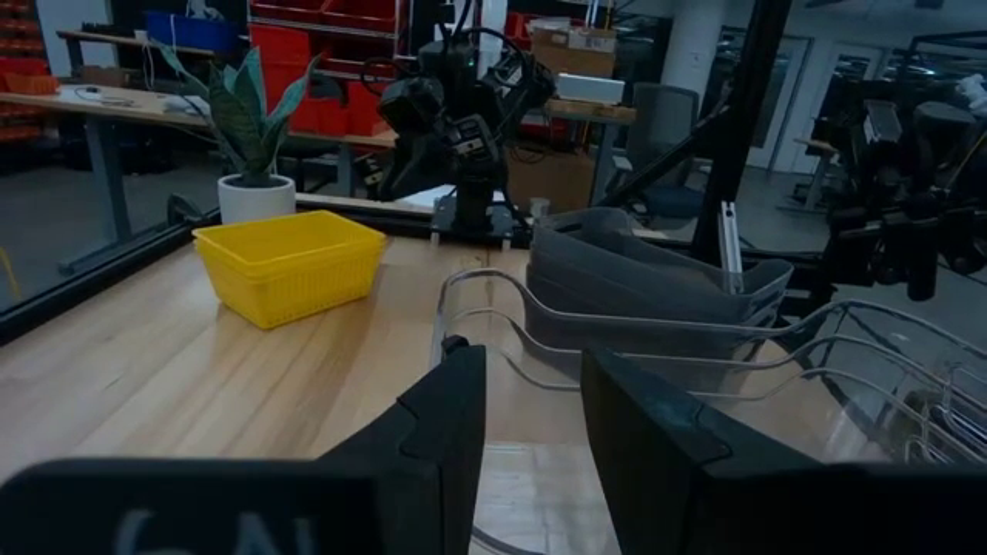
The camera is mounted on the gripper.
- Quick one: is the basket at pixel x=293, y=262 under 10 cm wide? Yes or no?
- No.
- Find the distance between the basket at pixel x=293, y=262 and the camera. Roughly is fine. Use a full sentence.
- The distance from the camera to the basket at pixel x=293, y=262 comes out to 48 cm.
